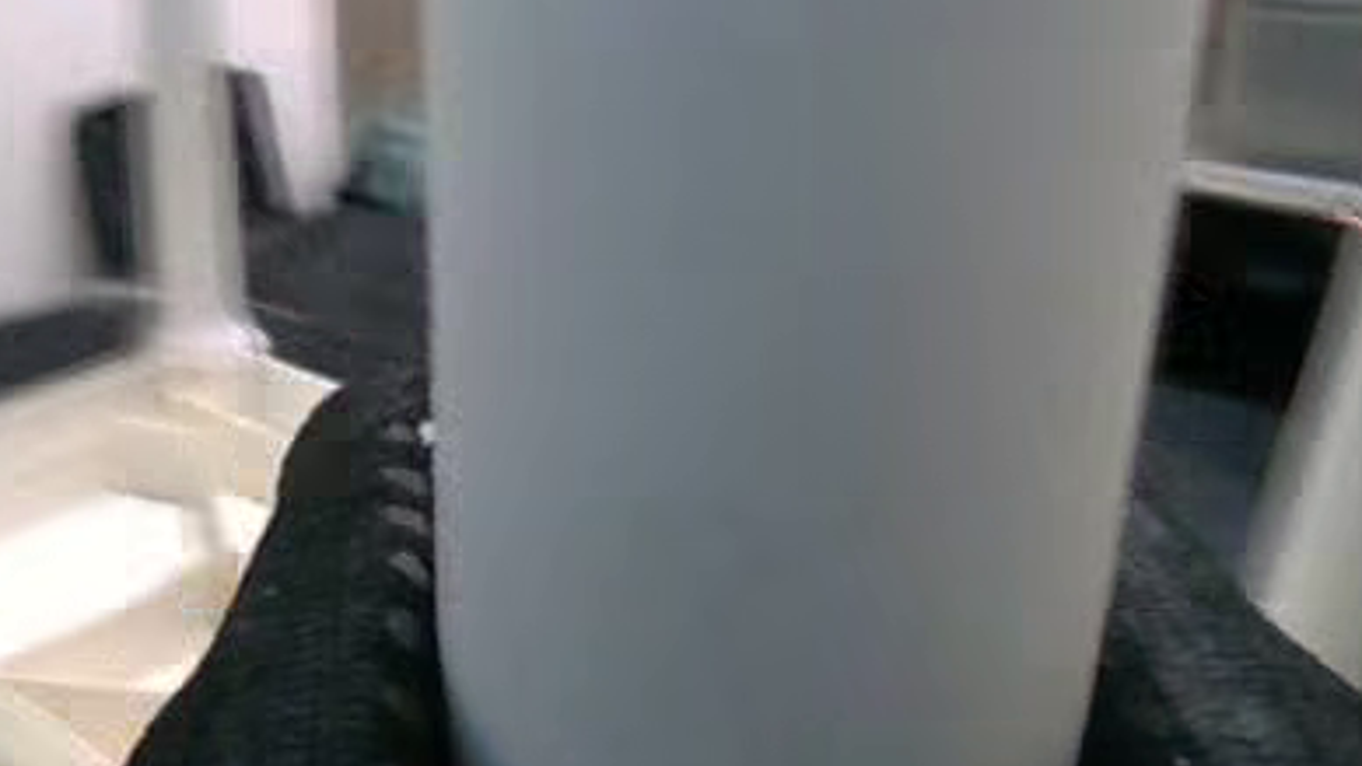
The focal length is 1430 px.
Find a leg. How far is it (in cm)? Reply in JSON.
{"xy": [824, 376], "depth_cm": 5.4}
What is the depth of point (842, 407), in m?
0.054
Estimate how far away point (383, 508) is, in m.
0.071
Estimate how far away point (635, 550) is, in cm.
5.6
